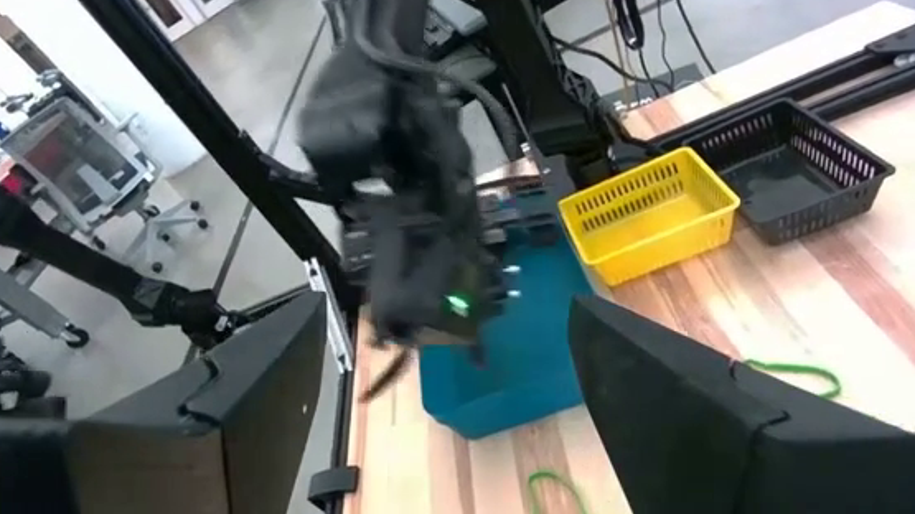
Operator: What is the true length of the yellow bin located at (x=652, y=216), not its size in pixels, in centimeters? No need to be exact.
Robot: It's 17 centimeters long.
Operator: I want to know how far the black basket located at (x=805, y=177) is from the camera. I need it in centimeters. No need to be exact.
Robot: 54 centimeters from the camera.
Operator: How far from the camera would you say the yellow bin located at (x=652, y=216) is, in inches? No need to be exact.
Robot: About 24 inches from the camera.
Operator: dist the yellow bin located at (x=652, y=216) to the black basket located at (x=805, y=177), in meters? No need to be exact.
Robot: The distance is about 0.15 meters.
